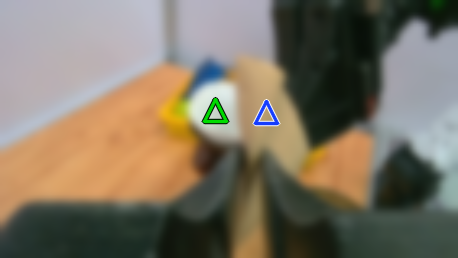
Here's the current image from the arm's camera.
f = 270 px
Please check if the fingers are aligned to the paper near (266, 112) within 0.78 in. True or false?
False.

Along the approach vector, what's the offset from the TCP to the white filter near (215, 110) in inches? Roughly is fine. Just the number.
6

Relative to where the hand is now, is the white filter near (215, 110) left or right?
left

